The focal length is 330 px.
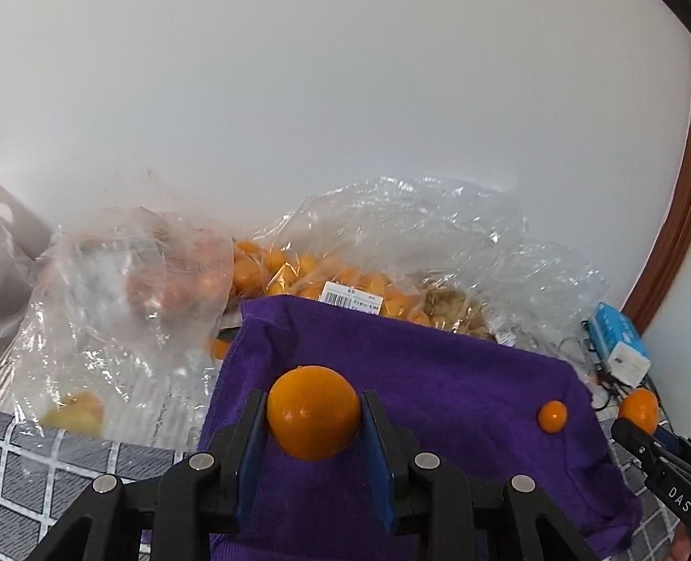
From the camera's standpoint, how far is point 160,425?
0.586 feet

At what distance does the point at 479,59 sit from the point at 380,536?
1.475 feet

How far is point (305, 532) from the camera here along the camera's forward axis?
0.449ft

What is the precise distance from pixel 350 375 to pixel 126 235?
21.7cm

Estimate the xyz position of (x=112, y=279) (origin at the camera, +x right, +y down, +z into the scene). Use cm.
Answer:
(-17.7, -0.5, 20.5)

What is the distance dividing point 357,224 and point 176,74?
0.26 meters

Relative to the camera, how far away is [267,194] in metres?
0.36

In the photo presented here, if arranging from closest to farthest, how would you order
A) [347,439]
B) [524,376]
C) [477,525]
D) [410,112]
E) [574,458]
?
[477,525]
[347,439]
[574,458]
[524,376]
[410,112]

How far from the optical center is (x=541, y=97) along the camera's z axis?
0.31 metres

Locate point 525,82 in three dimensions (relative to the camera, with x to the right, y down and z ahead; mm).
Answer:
(226, -249, 304)

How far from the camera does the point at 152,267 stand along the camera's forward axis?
0.736 ft

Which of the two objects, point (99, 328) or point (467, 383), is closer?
point (99, 328)

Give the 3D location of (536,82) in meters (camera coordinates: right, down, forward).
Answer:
(0.245, -0.254, 0.304)

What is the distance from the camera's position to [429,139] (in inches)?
13.45

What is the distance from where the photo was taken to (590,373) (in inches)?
14.09

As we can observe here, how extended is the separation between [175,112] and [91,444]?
32.9 cm

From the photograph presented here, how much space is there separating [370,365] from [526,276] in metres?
0.23

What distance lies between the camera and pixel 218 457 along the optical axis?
7.2 cm

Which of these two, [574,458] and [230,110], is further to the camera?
[230,110]

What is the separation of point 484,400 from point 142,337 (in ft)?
0.97

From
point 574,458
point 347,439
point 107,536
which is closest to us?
point 107,536

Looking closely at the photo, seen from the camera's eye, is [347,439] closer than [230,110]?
Yes

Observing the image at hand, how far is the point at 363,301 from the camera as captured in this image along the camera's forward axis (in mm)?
301
